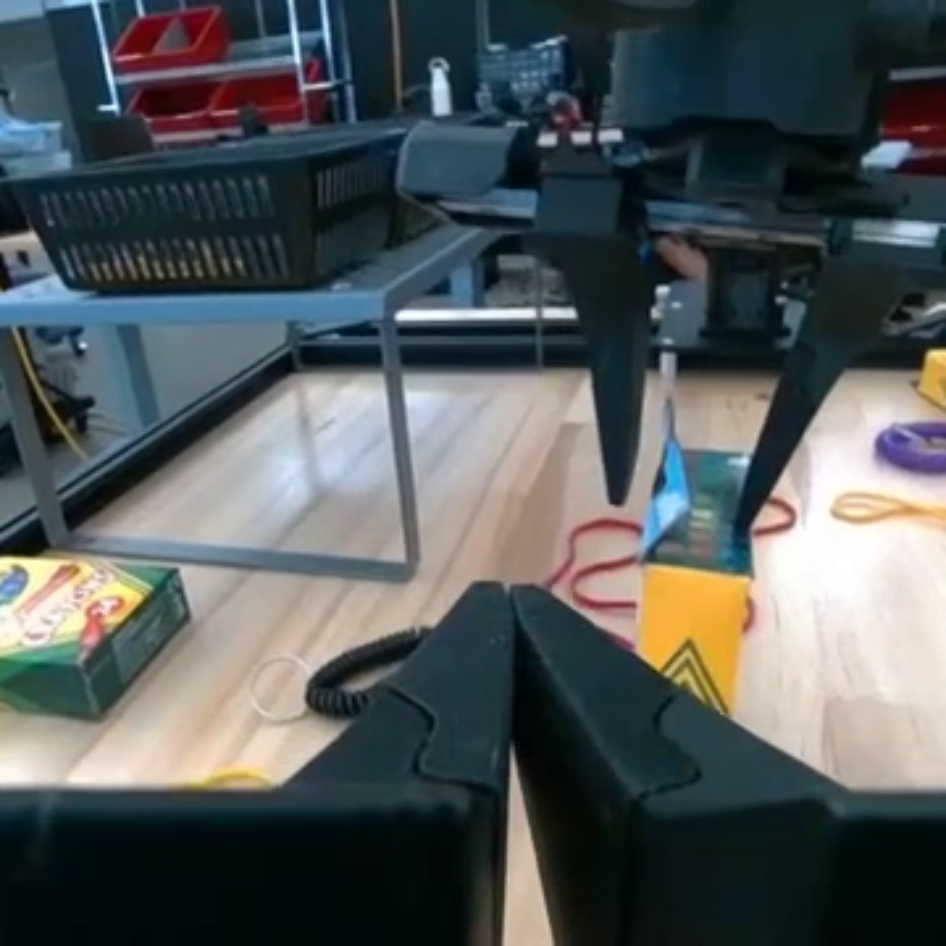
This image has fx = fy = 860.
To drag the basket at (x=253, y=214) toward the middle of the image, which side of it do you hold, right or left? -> right
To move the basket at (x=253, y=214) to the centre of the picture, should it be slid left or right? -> right
